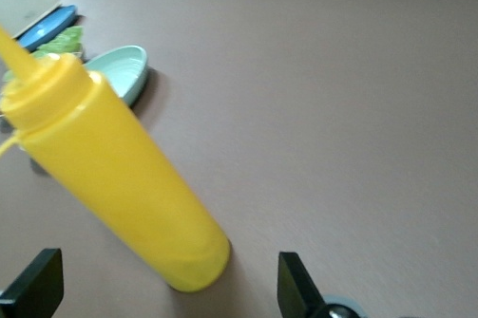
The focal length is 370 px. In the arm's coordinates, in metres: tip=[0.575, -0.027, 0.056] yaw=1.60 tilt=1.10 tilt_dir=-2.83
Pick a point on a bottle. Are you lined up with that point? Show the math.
Bottle: pixel (114, 172)
Spot straight below the gripper: (231, 314)
Offset right in the image ≈ -0.005 m
Offset up in the image ≈ 0.020 m
Image right, in the arm's axes = (cos(yaw), sin(yaw)) = (cos(1.60), sin(1.60)) = (-0.029, 1.000)
Image up, in the arm's axes = (-sin(yaw), cos(yaw)) = (-1.000, -0.029)
Move = offset right · image right + offset up · image up = -0.005 · (-0.029, 1.000) + 0.020 · (-1.000, -0.029) = (-0.020, -0.006) m
Goal = tip + move = (0.575, -0.027) + (-0.020, -0.006) = (0.555, -0.033) m
Distance to move = √((-0.020)² + (-0.006)²) = 0.021 m
Lined up (within 0.02 m)? 0.021 ≥ 0.02, so no
